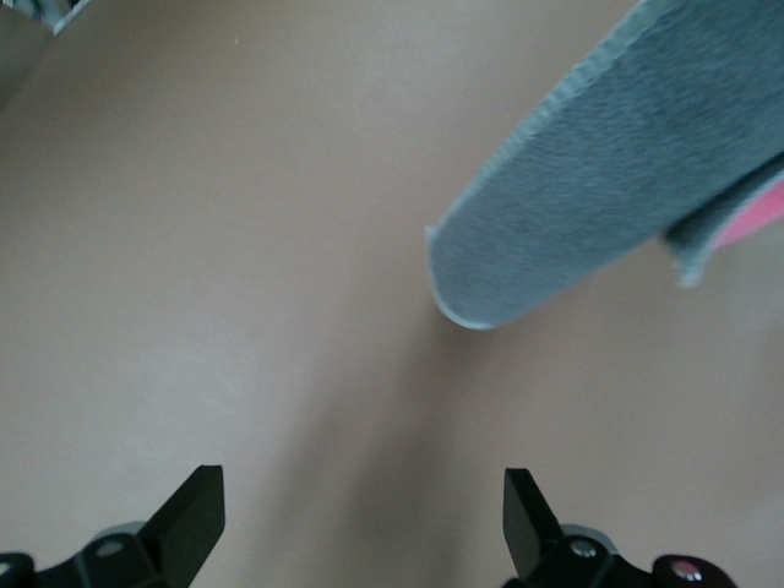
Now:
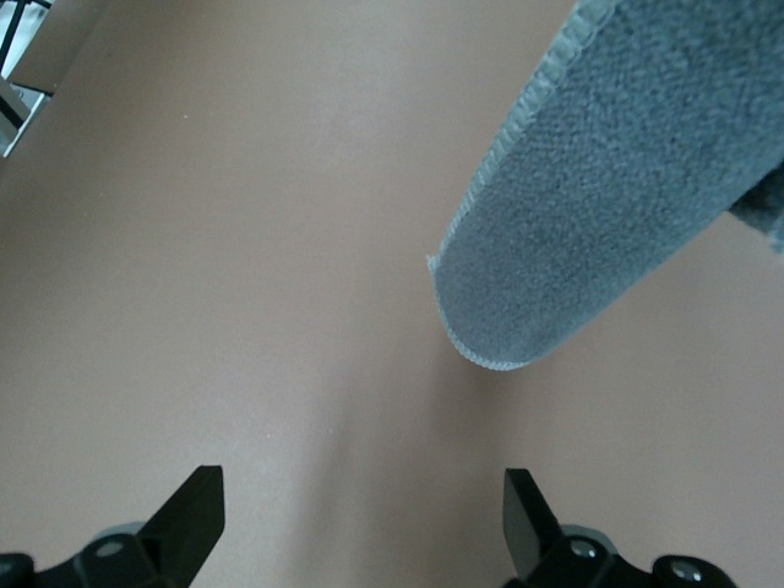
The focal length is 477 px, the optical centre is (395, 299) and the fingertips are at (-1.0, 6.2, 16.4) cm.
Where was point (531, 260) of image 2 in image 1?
[511, 243]
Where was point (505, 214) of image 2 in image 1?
[498, 204]
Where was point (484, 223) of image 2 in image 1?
[480, 207]
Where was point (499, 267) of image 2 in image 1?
[485, 244]
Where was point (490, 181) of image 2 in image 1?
[492, 176]
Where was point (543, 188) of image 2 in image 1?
[529, 189]
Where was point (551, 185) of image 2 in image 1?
[536, 189]
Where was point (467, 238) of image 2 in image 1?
[464, 217]
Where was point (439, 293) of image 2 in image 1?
[432, 259]
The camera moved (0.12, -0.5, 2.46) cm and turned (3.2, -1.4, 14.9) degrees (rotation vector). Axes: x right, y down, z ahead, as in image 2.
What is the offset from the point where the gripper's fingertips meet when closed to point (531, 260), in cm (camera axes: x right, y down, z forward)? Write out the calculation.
Same point in image 1: (511, 243)
Lens distortion: too large to triangulate
Estimated depth ≈ 18.3 cm
Right of the camera = (x − centre x) × depth ÷ focal length = (531 − 395) × 18.3 ÷ 477 = 5.2 cm
Down from the camera = (y − centre y) × depth ÷ focal length = (260 − 299) × 18.3 ÷ 477 = -1.5 cm
From the fingertips = (right, down, depth) − fingertips = (5.2, -1.5, 18.3) − (-1.0, 6.2, 16.4) = (6.2, -7.7, 1.9) cm
Between the fingers? no
